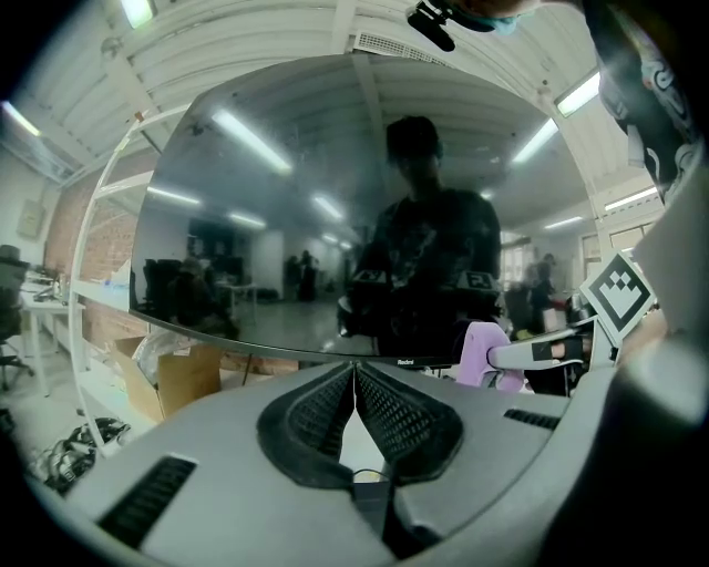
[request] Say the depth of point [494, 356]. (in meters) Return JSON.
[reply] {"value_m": 0.151}
